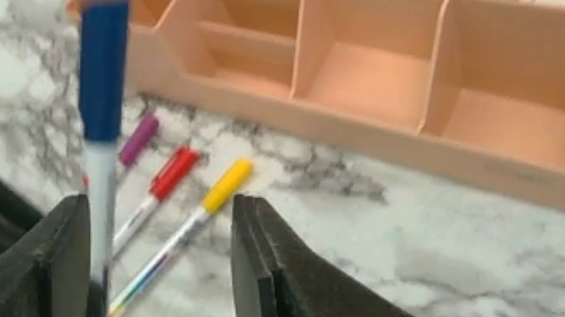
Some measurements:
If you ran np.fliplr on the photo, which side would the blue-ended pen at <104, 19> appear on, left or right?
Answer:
right
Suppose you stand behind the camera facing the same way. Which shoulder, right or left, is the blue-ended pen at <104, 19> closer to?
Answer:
left
